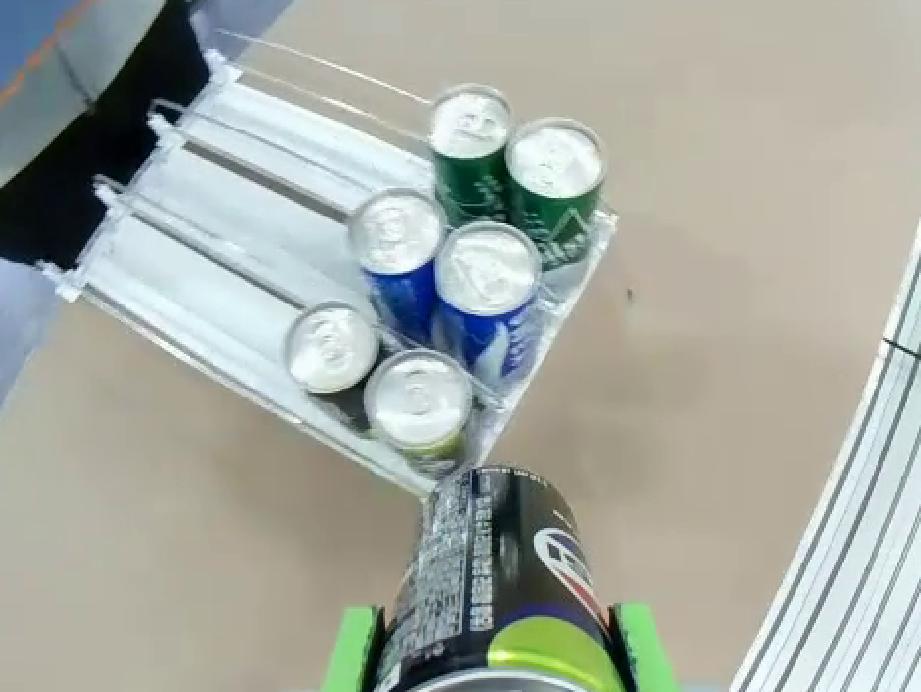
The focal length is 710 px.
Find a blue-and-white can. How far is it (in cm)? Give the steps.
Pixel: (487, 263)
Edge pixels: (441, 303), (534, 303)
Apparent size = 534 - 441 = 93 px
Real size: about 4.6 cm
Depth = focal length * real size / apparent size = 710 * 4.6 / 93 = 35.1 cm
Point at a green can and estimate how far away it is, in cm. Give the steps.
Pixel: (469, 127)
Edge pixels: (433, 155), (502, 155)
Apparent size = 502 - 433 = 69 px
Real size: about 3.7 cm
Depth = focal length * real size / apparent size = 710 * 3.7 / 69 = 38.1 cm
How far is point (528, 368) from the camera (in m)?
0.47
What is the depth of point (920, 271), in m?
0.64
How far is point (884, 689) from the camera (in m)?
0.55
